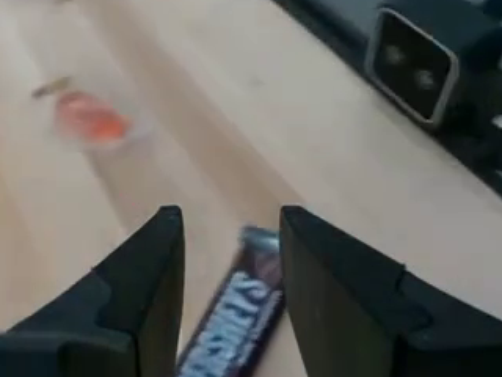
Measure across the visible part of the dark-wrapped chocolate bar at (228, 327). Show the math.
Real size ≈ 2.5 cm
Opposite edges: (204, 315), (263, 344)
Apparent size = √((263 - 204)² + (344 - 315)²) = 66 px
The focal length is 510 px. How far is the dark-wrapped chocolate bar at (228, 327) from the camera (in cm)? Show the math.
Distance from the camera = focal length × real size / apparent size = 510 × 2.5 / 66 = 19.3 cm
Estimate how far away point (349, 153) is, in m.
0.23
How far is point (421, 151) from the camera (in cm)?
22.7
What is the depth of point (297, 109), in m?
0.26
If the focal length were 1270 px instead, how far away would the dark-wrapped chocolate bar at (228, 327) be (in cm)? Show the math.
Distance from the camera = focal length × real size / apparent size = 1270 × 2.5 / 66 = 48.1 cm
